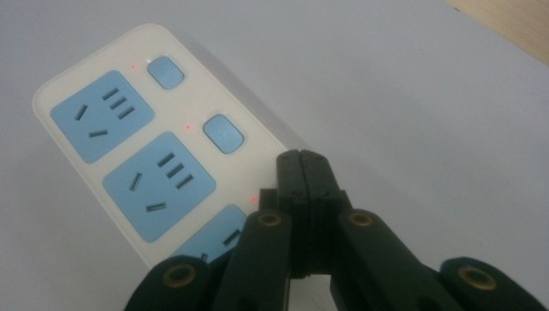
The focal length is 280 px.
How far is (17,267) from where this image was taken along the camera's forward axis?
0.13m

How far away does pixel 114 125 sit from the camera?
0.12 metres

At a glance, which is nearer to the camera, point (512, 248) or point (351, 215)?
point (351, 215)

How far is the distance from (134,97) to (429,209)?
0.15 m

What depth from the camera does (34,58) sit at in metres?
0.16

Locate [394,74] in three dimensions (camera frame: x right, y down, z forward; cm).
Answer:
(7.2, -4.9, 16.8)

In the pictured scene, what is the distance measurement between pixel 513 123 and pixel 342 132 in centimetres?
10.1

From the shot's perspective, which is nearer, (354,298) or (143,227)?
(354,298)

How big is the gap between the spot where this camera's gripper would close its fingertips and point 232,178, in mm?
26

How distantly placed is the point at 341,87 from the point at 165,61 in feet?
0.32

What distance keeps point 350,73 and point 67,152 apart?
149 mm

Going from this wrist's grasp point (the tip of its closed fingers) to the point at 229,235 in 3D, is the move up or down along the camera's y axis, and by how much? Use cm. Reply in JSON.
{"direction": "down", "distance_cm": 2.4}

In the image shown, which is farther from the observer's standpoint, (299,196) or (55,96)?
(55,96)

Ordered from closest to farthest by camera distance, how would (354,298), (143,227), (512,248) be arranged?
(354,298) → (143,227) → (512,248)

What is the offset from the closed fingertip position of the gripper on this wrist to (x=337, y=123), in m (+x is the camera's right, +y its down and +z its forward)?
(0.026, -0.024, 0.044)

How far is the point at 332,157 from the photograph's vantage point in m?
0.15

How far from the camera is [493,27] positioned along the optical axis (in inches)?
8.08

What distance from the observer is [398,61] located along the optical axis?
0.17 m

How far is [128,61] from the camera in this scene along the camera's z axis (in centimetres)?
13.2

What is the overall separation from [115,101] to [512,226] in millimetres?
201

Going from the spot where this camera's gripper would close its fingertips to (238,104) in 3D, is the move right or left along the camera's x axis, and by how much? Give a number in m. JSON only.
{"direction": "left", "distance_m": 0.025}

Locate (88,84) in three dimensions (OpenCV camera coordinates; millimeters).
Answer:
(-84, -32, 127)

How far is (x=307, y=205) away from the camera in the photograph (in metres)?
0.08

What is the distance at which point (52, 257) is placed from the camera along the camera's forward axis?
13.0 cm

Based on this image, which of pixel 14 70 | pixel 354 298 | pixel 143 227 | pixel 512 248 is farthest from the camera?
pixel 14 70

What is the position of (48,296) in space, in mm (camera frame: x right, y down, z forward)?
(-101, 63, 125)

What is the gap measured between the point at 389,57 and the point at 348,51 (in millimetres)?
25
